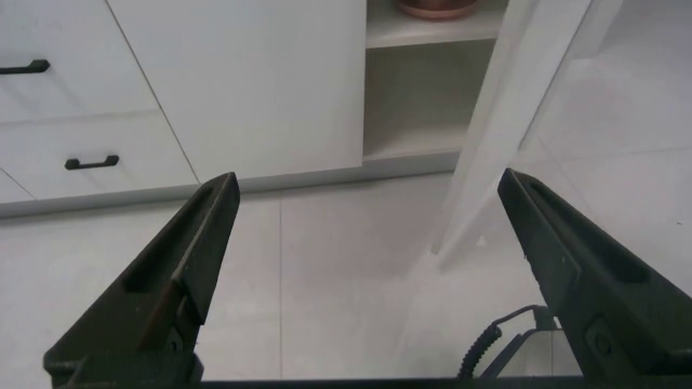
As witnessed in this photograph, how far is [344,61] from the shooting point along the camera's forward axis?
619mm

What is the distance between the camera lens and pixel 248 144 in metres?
0.73

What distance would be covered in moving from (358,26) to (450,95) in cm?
39.3

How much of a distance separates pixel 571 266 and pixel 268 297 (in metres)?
0.71

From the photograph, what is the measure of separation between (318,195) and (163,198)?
386mm

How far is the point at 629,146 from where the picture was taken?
103.2 cm

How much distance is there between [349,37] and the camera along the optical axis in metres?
0.59

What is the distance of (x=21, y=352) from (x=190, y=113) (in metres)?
0.57

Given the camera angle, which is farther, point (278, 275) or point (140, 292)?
point (278, 275)

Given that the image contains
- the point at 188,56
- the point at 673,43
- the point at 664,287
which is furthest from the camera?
the point at 673,43

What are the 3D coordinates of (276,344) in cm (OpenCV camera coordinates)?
(-12.7, 27.8, 67.9)

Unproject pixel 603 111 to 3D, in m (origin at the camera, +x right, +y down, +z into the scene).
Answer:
(0.841, -0.281, 1.126)

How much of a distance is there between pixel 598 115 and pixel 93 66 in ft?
4.39

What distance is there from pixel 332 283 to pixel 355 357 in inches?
6.12

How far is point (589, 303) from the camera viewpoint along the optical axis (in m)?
0.08

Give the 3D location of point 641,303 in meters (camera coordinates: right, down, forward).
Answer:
(0.063, 0.022, 0.073)

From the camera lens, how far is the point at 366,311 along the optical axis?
717 mm

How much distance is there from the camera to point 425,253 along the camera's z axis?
0.80 m

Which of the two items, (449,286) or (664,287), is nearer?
(664,287)

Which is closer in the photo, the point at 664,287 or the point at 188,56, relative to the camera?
the point at 664,287

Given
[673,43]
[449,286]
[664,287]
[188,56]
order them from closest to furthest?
[664,287]
[188,56]
[449,286]
[673,43]

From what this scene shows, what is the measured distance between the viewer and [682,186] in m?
0.94

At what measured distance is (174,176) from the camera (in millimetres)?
775
